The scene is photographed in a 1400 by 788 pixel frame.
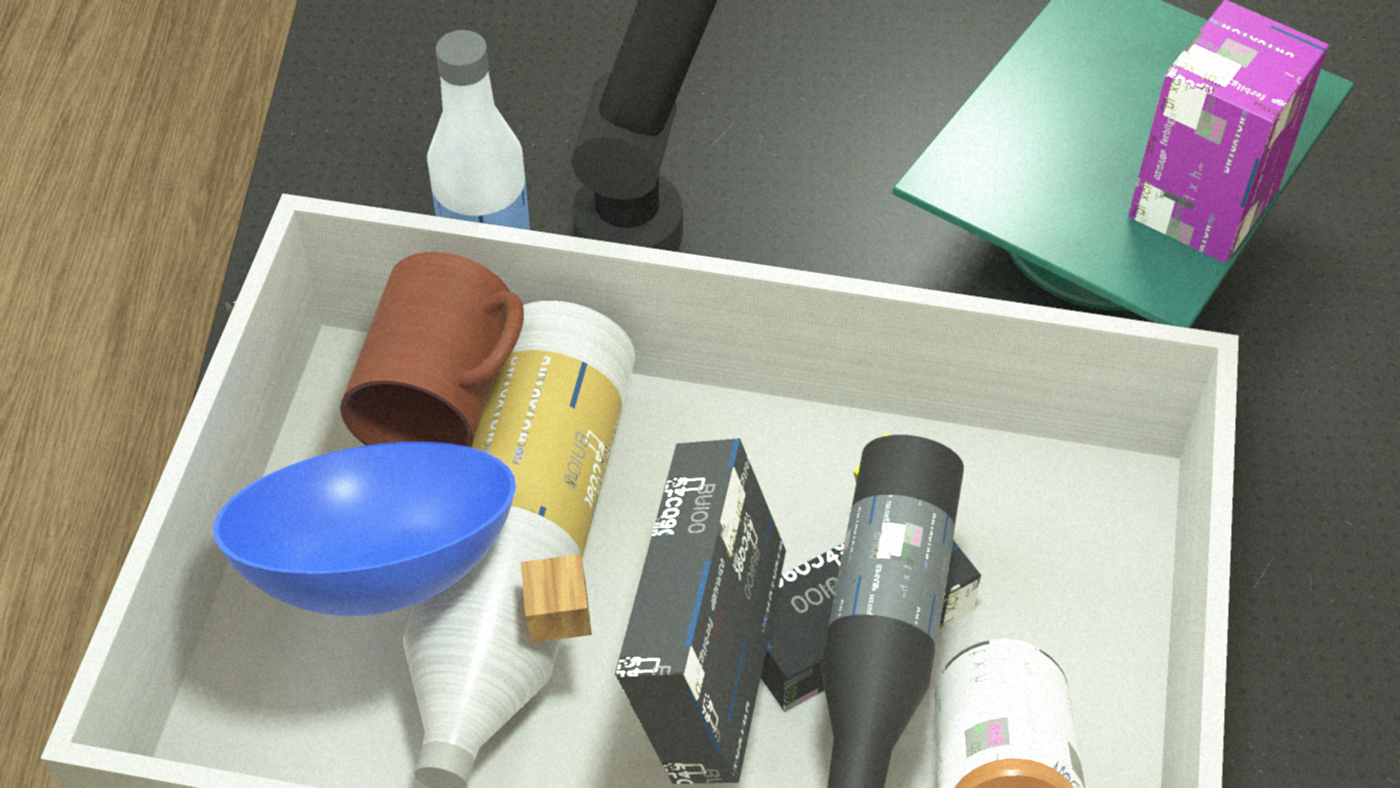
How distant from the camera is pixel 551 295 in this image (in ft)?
4.154

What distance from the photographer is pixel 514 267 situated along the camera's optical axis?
1250 mm

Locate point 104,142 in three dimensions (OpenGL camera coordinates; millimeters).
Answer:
(-742, 314, -2461)

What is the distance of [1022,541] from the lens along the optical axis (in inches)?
48.77

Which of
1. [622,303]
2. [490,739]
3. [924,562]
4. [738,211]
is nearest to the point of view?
[924,562]

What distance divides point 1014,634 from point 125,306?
1423mm

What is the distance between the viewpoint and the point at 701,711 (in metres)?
1.025

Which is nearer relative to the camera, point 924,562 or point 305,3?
point 924,562

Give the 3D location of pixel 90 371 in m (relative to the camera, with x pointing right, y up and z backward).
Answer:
(-0.694, 0.026, -2.248)

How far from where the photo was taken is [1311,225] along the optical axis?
1401 millimetres

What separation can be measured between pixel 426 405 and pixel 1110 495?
1.434 feet

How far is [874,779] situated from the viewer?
1035 mm

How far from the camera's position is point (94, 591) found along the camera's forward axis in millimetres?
2075

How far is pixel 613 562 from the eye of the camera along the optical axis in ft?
4.031

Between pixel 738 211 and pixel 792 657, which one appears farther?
pixel 738 211

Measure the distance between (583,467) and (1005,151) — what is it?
361 millimetres

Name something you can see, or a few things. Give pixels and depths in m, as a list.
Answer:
- mug (431, 350): 1.159 m
- bowl (367, 525): 1.162 m

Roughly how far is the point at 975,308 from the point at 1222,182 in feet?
0.556
